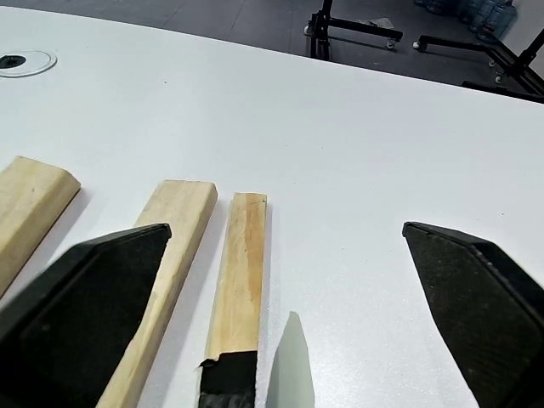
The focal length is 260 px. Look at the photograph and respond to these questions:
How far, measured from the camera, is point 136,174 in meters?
0.201

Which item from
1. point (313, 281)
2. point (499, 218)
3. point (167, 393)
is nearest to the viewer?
point (167, 393)

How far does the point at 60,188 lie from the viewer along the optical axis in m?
0.163

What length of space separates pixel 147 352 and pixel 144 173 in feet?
0.442

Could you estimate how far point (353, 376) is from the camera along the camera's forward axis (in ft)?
0.446

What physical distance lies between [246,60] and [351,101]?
0.144 m

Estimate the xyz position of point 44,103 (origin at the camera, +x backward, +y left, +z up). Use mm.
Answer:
(-235, 218, 104)

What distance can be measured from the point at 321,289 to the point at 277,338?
40 mm

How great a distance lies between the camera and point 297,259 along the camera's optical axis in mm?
173

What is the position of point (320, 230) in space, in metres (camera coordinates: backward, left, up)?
(-0.191, -0.029, -0.011)

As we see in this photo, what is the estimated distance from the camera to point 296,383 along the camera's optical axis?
0.425 feet

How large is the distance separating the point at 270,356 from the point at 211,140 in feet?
0.602

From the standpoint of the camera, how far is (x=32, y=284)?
0.054 meters

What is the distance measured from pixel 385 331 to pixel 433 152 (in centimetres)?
20.2

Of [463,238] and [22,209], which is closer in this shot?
[463,238]

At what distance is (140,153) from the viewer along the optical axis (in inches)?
8.43

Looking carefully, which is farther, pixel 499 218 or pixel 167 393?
pixel 499 218

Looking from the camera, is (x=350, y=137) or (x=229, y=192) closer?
(x=229, y=192)

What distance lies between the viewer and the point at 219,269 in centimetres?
15.7

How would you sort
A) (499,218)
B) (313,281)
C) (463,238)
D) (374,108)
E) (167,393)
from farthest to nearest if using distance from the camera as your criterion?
(374,108) → (499,218) → (313,281) → (167,393) → (463,238)

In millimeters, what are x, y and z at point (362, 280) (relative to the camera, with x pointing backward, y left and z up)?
(-170, -53, -42)

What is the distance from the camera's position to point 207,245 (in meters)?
0.169
